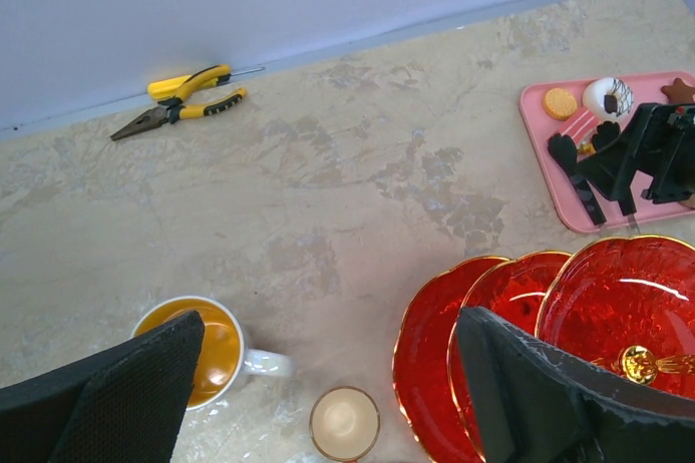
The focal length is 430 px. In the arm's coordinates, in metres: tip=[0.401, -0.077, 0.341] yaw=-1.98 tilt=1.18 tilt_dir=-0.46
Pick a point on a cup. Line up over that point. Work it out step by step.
Cup: at (345, 413)
Where the gripper would land: (308, 373)
Error right in the picture ≈ 0.035 m
Error up in the picture ≈ -0.037 m
Picture right, in the arm's axes = (cos(yaw), sin(yaw)) = (cos(-1.98), sin(-1.98)) = (-0.398, -0.917)
Picture up, in the arm's axes = (-sin(yaw), cos(yaw)) = (0.917, -0.398)
Move = error right * picture right + error up * picture up = 0.035 * (-0.398, -0.917) + (-0.037) * (0.917, -0.398) = (-0.048, -0.017) m
New position = tip + move = (0.401, -0.077) + (-0.048, -0.017) = (0.353, -0.094) m
Distance to move = sqrt((-0.048)^2 + (-0.017)^2) = 0.051 m
Lined up before the move (within 0.02 m)? 0.051 >= 0.02, so no
